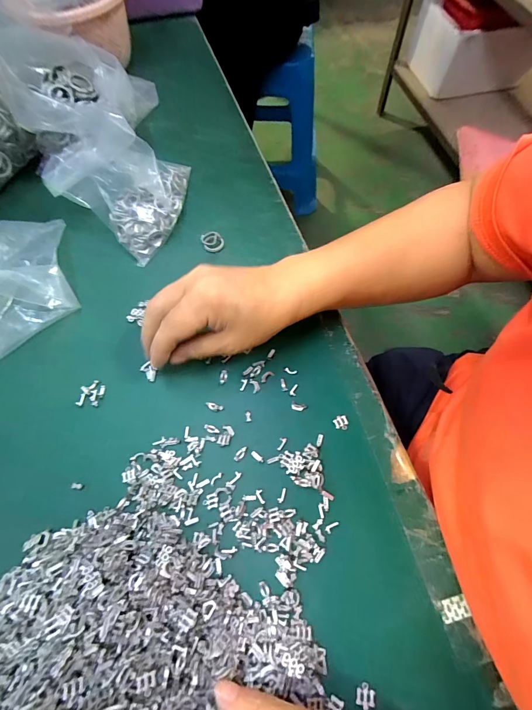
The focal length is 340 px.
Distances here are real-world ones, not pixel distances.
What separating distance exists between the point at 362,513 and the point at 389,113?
5.881ft

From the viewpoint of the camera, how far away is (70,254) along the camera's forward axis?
0.365 meters

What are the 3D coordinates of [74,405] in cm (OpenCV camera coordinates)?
(-16.4, 4.3, 29.2)

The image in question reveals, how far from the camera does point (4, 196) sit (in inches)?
15.38

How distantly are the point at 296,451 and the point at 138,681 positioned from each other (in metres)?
0.169

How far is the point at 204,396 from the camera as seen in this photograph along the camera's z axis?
29.3cm

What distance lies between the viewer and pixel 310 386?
0.295 meters

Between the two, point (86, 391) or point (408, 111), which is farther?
point (408, 111)

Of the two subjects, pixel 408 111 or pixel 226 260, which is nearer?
pixel 226 260

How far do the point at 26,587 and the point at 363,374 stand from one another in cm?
29.0

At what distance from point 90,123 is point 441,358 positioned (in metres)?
0.476

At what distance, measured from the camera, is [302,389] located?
0.963 feet

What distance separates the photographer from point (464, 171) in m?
1.000

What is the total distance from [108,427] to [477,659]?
1.000 ft

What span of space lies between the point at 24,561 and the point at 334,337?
29.3 cm

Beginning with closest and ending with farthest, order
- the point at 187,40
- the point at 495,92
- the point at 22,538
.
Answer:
the point at 22,538
the point at 187,40
the point at 495,92

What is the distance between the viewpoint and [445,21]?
1024mm

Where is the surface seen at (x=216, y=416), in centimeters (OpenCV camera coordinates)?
(-4.2, 5.1, 28.5)

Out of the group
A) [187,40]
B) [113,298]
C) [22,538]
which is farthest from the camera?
[187,40]

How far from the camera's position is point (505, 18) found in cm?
101.8

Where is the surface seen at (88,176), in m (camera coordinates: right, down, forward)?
(-0.176, -0.177, 0.339)

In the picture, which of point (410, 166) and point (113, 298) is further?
point (410, 166)

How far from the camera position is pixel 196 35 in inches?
20.94
